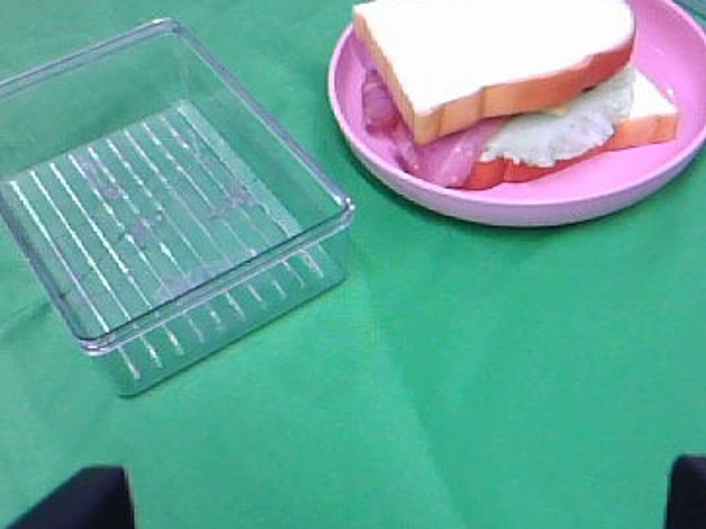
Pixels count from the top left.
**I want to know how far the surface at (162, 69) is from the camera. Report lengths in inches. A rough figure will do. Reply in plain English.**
The range from the camera to the surface at (162, 69) is 22 in.

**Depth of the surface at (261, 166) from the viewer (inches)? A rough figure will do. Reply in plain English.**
Along the camera's viewing axis, the surface at (261, 166) is 20 in out.

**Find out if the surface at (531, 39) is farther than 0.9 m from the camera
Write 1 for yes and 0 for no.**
0

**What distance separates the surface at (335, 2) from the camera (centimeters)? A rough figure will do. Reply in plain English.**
The estimated depth of the surface at (335, 2) from the camera is 62 cm.

